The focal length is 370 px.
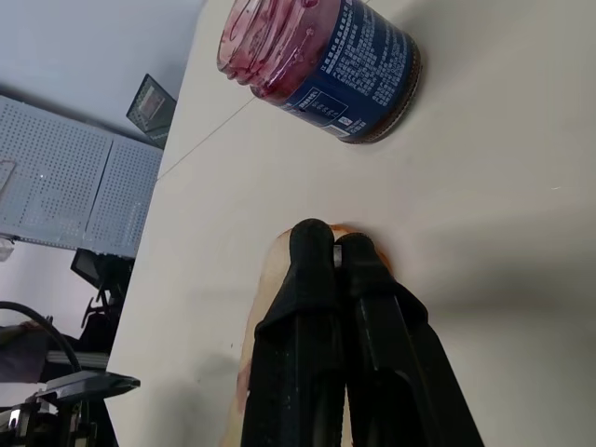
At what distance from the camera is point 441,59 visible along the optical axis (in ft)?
0.524

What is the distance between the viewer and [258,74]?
0.146 meters

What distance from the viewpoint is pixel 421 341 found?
0.216 ft

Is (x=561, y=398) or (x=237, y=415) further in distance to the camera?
(x=237, y=415)

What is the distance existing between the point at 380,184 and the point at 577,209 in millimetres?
82

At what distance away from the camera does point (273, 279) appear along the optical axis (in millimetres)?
203

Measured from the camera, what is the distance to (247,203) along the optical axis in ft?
0.976

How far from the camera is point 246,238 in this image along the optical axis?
281 millimetres

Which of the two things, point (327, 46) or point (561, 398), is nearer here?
point (561, 398)

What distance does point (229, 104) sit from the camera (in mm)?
415

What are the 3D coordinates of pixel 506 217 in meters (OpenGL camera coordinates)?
(0.068, 0.002, -0.117)

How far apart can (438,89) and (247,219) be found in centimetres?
17.3

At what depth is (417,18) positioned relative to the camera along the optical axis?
181 millimetres

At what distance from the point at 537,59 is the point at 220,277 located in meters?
0.252

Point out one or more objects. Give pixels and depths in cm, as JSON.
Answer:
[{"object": "bread slice", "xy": [271, 280], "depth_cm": 20.6}]

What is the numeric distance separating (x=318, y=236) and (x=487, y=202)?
0.071 metres

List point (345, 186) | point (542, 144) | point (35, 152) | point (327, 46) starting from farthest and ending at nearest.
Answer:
point (35, 152) → point (345, 186) → point (327, 46) → point (542, 144)

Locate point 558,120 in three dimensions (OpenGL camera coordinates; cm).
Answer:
(8.1, 3.2, -11.2)
